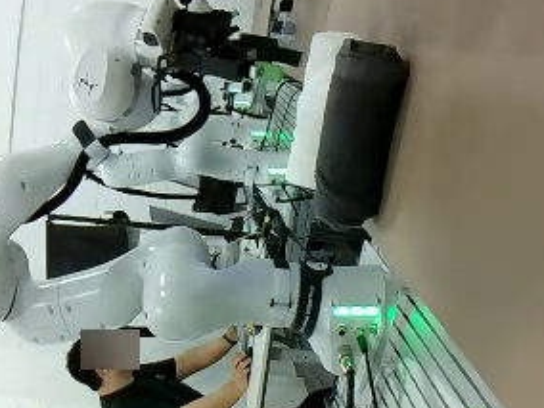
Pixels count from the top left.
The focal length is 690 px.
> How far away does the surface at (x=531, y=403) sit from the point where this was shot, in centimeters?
Around 40.2 centimeters
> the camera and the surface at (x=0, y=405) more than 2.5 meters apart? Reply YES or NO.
YES
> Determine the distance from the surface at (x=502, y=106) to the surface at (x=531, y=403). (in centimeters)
Around 22.7 centimeters
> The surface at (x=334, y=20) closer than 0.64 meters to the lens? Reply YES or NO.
NO
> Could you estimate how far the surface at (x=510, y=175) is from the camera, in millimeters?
Around 483 millimeters
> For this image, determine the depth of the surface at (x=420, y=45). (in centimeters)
Around 72.4 centimeters
